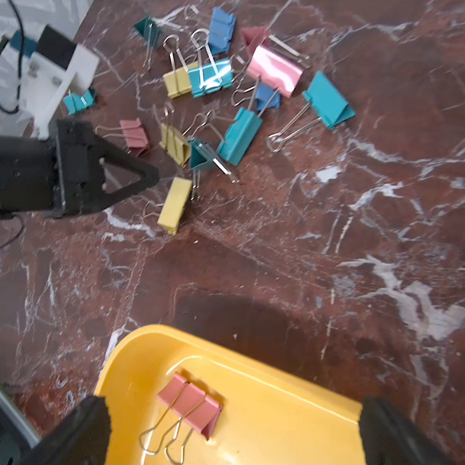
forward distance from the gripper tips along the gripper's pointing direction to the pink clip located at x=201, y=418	9.6 cm.
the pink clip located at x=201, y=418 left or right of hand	Left.
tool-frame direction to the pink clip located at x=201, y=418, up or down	Down.
